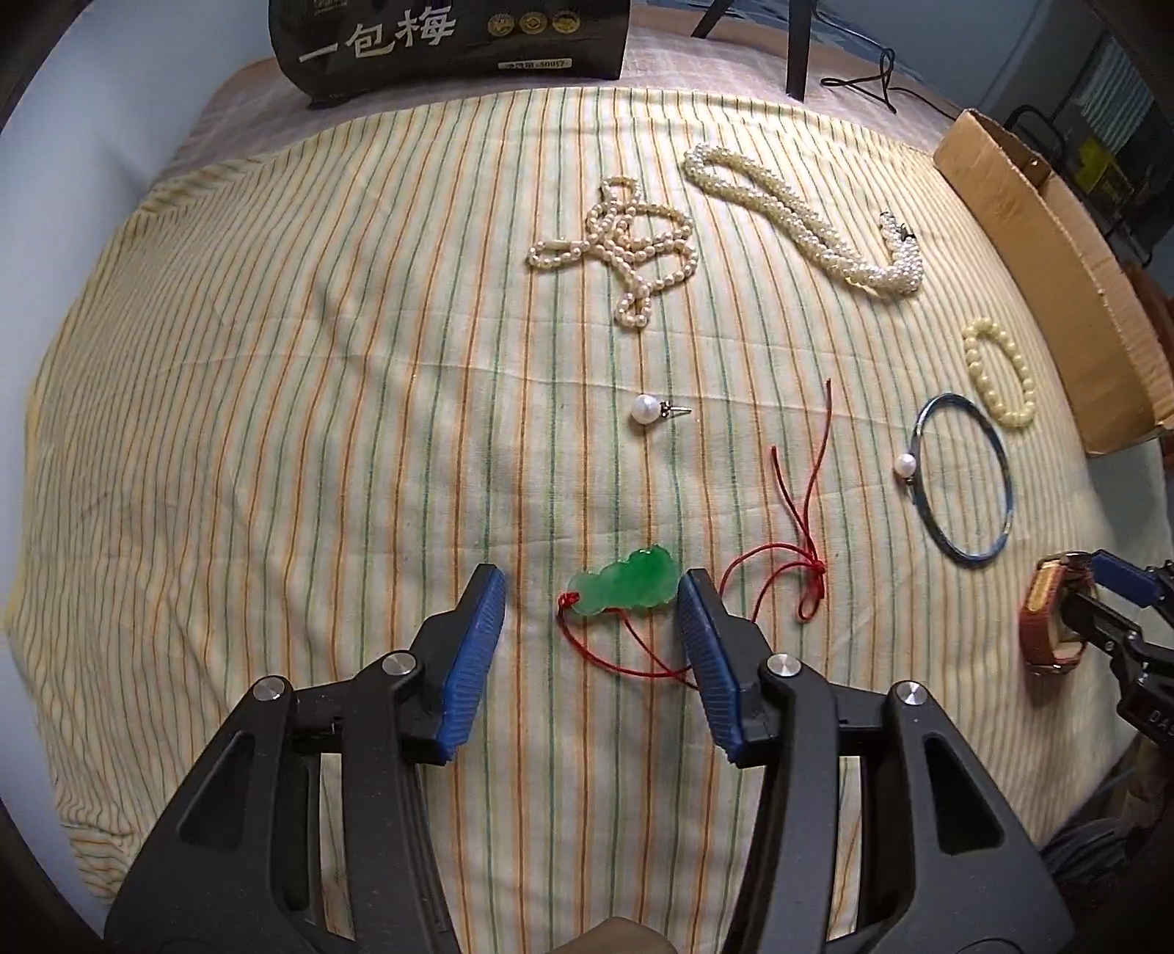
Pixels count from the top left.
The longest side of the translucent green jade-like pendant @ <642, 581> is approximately 2.9 centimetres.
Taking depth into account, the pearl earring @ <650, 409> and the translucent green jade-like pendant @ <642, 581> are 5.1 centimetres apart.
